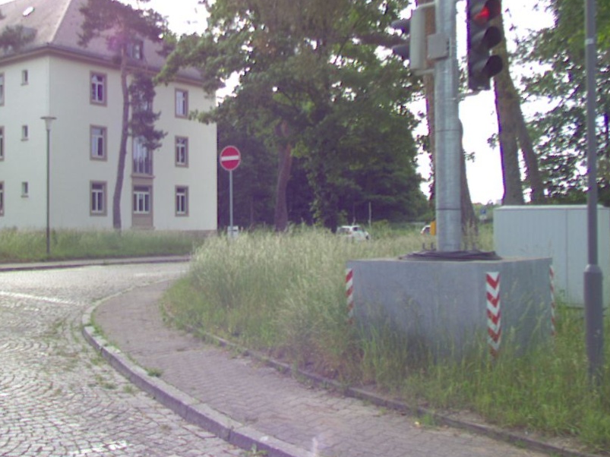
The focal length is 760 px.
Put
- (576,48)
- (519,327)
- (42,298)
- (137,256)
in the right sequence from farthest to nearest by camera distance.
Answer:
(137,256) → (42,298) → (576,48) → (519,327)

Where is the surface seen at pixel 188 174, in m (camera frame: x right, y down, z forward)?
(-8.61, -3.88, 55.30)

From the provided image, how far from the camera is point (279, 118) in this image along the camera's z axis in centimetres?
2317

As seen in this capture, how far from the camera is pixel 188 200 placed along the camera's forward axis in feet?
181

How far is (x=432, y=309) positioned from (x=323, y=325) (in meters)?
1.04

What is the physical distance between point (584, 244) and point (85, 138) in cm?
4149

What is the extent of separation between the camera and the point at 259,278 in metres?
10.4

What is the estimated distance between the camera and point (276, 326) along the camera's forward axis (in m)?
8.74

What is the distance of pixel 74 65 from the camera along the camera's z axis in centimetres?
4561

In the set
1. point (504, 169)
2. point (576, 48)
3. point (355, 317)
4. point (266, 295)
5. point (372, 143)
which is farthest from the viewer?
point (372, 143)

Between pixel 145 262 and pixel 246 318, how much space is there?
2170cm

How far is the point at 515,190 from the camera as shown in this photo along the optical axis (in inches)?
714

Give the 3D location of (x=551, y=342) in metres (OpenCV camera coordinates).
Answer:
(1.82, 0.83, 6.23)

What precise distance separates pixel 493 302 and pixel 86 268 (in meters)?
22.3

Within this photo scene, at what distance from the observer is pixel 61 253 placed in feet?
95.8

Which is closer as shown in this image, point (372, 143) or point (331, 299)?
point (331, 299)

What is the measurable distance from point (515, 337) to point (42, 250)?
24.8 meters

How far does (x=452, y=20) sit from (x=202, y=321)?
4.89 meters

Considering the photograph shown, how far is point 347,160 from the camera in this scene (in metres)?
23.5

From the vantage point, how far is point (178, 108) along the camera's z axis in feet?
179

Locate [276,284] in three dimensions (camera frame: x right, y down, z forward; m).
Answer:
(-0.41, 0.73, 10.22)

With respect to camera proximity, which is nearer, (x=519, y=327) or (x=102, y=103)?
(x=519, y=327)
